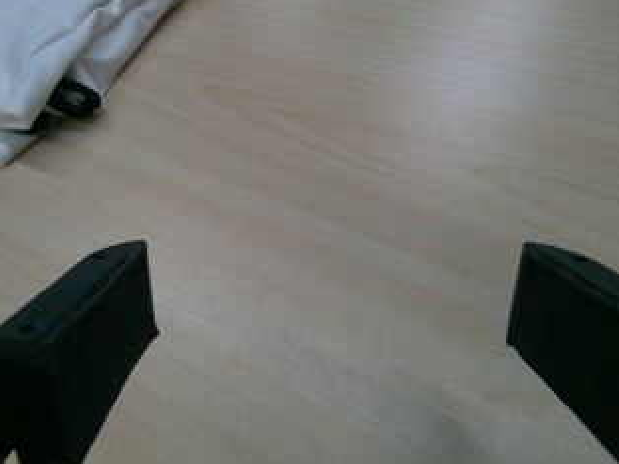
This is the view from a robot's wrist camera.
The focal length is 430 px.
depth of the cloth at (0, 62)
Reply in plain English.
The camera is separated from the cloth at (0, 62) by 8.8 in.
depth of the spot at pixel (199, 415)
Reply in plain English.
The camera is separated from the spot at pixel (199, 415) by 5.2 in.
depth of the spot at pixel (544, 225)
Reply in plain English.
The camera is separated from the spot at pixel (544, 225) by 6.7 in.
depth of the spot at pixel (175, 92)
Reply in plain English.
The camera is separated from the spot at pixel (175, 92) by 9.1 in.
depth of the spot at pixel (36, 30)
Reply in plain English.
The camera is separated from the spot at pixel (36, 30) by 8.8 in.
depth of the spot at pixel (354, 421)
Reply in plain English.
The camera is separated from the spot at pixel (354, 421) by 5.2 in.
